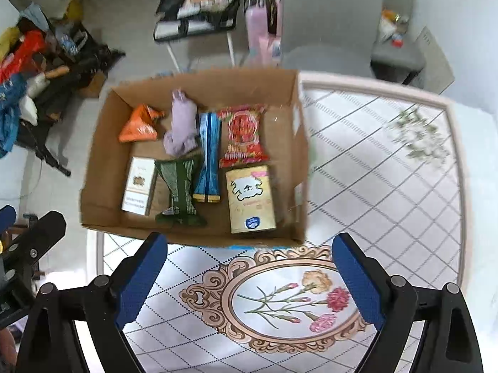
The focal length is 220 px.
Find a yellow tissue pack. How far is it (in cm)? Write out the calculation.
Pixel: (250, 199)
Edge pixels: (246, 168), (254, 231)
Apparent size = sqrt((254 - 246)**2 + (231 - 168)**2) = 64 px
True size ~ 9.1 cm
Distance = focal length * true size / apparent size = 220 * 9.1 / 64 = 31.3 cm
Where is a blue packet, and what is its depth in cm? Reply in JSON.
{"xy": [208, 160], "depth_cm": 35.0}
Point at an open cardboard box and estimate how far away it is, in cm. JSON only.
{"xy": [103, 142], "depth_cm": 31.8}
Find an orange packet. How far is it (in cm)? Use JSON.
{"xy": [139, 126], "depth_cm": 35.1}
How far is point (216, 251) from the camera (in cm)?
34.5
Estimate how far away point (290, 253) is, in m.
0.334
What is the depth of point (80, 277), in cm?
102.7
